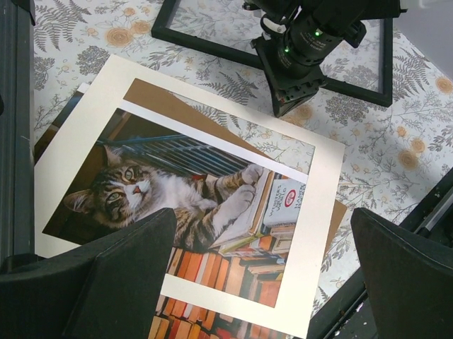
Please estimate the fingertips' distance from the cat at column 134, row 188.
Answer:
0.318 m
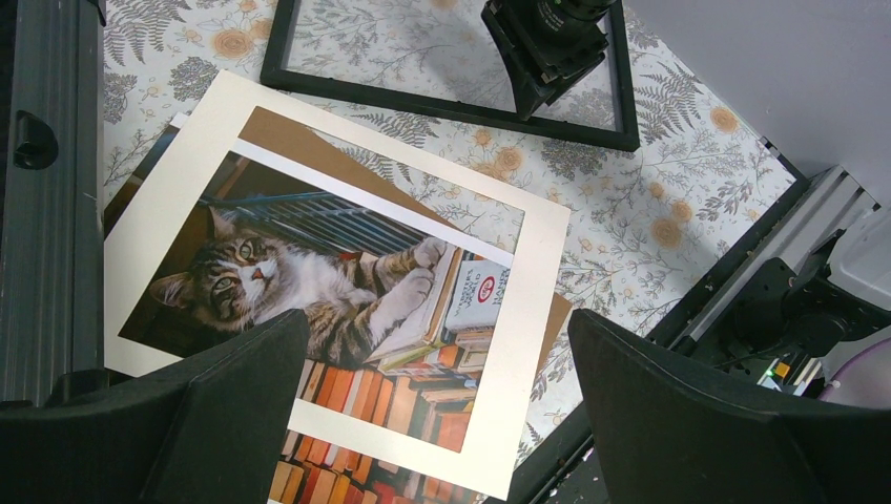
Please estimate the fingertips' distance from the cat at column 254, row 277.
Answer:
0.311 m
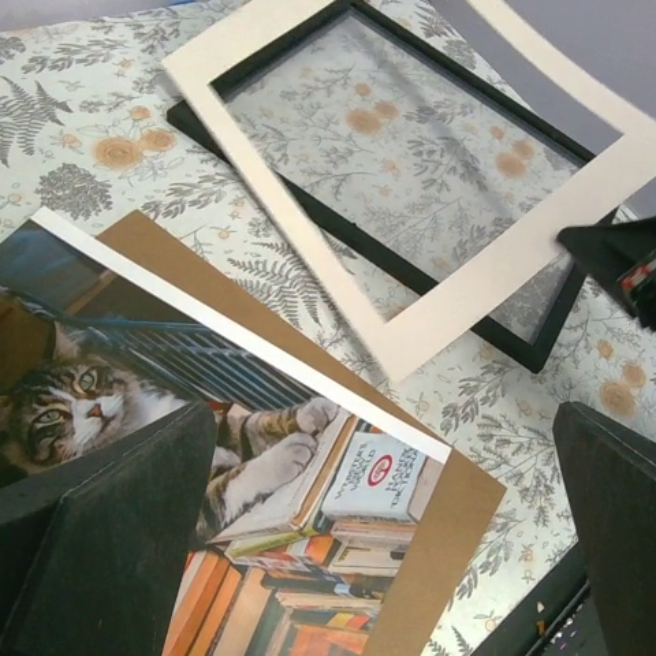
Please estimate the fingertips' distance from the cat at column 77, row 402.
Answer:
0.356 m
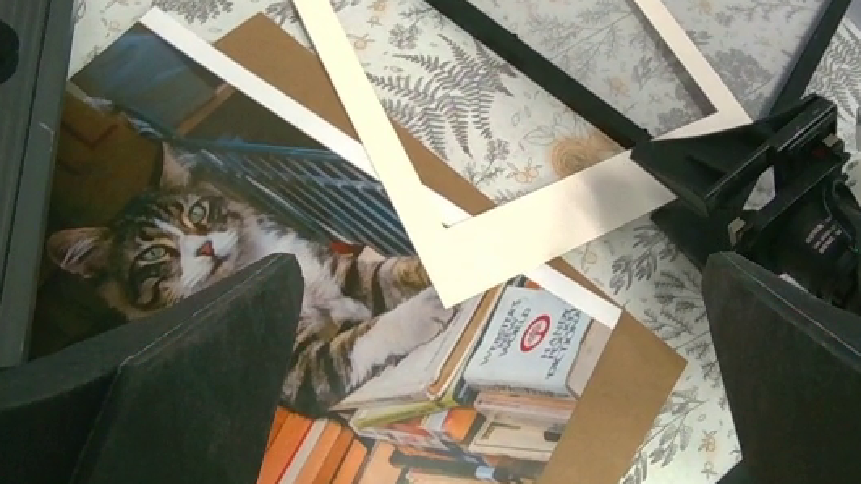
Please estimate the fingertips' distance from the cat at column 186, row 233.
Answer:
0.348 m
